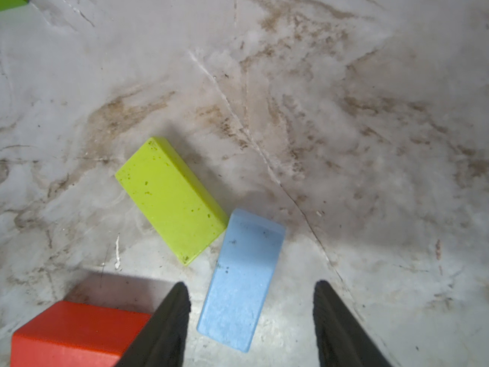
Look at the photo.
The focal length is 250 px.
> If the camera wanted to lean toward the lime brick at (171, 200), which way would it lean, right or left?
Left.
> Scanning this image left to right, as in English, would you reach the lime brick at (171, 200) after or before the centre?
Before.
